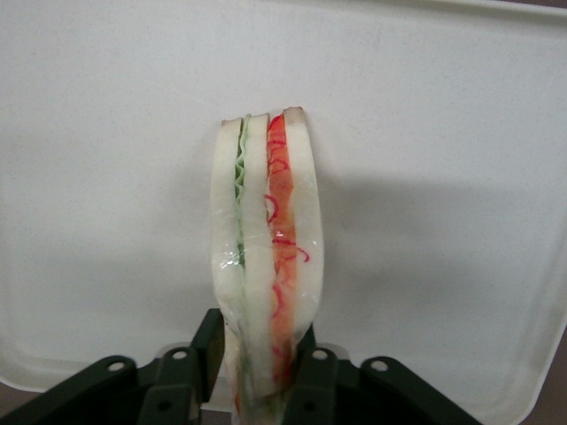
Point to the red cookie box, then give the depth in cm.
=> I can't see the red cookie box here.
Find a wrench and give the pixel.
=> There isn't a wrench in this view.
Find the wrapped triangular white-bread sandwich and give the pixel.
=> column 267, row 266
